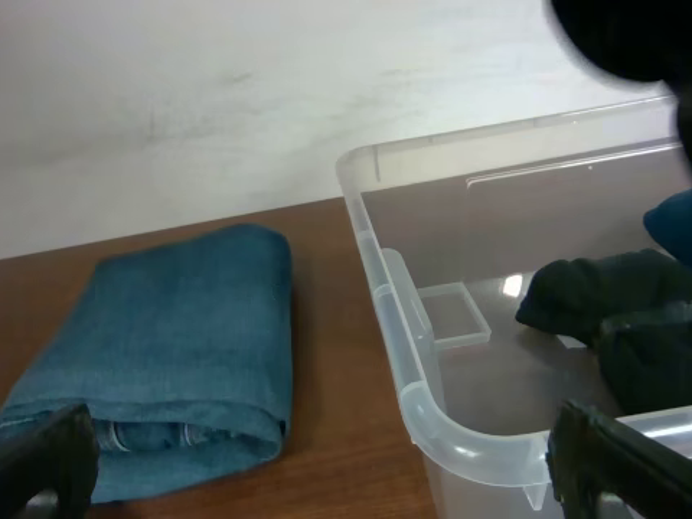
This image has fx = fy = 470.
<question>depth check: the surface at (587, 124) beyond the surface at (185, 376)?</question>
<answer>yes</answer>
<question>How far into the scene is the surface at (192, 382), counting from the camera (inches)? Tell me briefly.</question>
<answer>The surface at (192, 382) has a depth from the camera of 11.3 in.</answer>
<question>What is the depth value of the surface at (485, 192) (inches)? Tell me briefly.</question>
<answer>The z-distance from the camera to the surface at (485, 192) is 14.8 in.</answer>
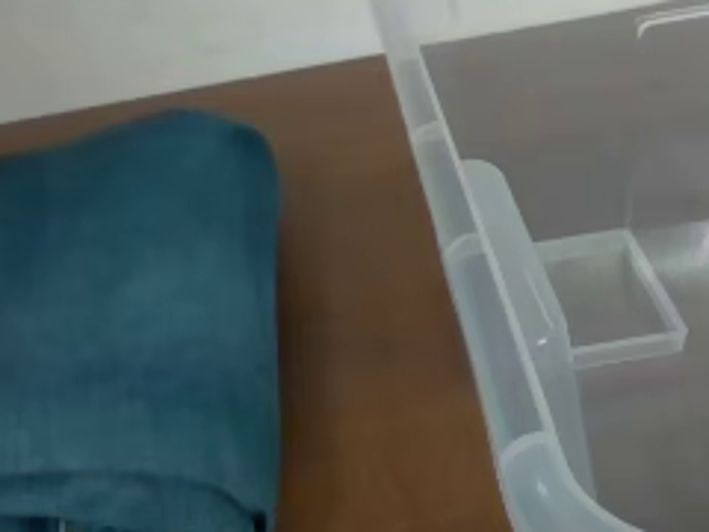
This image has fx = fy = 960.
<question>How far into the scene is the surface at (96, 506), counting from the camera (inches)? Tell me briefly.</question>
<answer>The surface at (96, 506) has a depth from the camera of 11.2 in.</answer>
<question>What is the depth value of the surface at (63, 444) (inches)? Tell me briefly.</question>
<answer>The z-distance from the camera to the surface at (63, 444) is 11.6 in.</answer>
